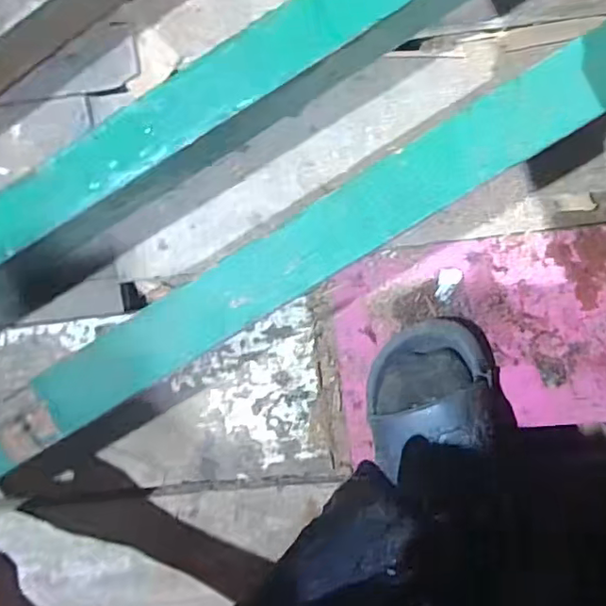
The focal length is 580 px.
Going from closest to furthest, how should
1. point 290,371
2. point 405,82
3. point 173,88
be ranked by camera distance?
1. point 173,88
2. point 405,82
3. point 290,371

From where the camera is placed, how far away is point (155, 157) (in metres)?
0.462

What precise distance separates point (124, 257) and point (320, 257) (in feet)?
0.792

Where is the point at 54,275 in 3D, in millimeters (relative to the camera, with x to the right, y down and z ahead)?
(-226, -33, 606)

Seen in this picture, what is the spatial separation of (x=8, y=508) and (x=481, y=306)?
521mm

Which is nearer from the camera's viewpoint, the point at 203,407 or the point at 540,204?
the point at 540,204

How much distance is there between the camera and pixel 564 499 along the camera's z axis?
51.3 centimetres

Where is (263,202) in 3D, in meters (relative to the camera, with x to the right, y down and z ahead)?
(-0.030, -0.098, 0.548)

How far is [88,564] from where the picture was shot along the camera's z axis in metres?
0.692

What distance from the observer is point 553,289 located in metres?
0.502

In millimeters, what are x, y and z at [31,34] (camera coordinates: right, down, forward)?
(-230, -240, 535)

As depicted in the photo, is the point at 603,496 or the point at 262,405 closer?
the point at 603,496

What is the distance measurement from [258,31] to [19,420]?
367 millimetres

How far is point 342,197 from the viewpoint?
1.407 feet

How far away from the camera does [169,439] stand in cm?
63.1

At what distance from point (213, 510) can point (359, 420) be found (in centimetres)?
17.1

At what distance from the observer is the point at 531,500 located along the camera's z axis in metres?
0.516

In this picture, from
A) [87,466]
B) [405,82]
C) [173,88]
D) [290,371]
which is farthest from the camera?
[87,466]

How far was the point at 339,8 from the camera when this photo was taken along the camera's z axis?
40.9 centimetres

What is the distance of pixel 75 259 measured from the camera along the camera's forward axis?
582mm

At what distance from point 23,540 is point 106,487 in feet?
0.323

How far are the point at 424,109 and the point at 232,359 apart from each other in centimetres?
30.3
